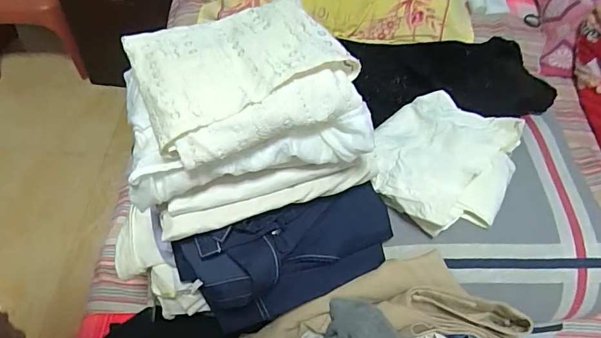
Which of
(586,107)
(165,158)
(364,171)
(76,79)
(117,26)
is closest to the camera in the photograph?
(165,158)

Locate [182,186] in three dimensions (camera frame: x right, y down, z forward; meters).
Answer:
(-0.115, 0.017, 0.433)

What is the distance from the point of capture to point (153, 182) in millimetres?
426

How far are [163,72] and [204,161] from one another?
0.10 meters

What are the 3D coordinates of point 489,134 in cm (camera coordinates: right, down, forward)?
(25.5, -4.6, 59.8)

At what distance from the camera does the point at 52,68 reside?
69.12 inches

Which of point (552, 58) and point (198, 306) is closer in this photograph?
point (198, 306)

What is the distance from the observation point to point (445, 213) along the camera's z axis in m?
0.53

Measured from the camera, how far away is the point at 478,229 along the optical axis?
569 mm

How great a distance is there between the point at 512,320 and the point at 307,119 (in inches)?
14.39

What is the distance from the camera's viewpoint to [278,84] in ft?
1.32

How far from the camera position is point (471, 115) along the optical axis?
0.63 m

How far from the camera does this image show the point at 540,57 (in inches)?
46.08

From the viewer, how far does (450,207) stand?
0.54m

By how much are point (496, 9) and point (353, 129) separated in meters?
1.04

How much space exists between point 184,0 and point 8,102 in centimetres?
86.5

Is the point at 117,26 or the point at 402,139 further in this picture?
the point at 117,26

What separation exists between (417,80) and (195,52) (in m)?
0.39

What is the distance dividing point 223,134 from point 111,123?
1290 millimetres

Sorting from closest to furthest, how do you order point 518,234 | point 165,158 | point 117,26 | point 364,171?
point 165,158 < point 364,171 < point 518,234 < point 117,26

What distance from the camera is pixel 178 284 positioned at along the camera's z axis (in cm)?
53.0

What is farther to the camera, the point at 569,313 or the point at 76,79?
the point at 76,79

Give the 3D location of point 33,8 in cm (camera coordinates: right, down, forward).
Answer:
(-91.4, -55.0, 151.8)
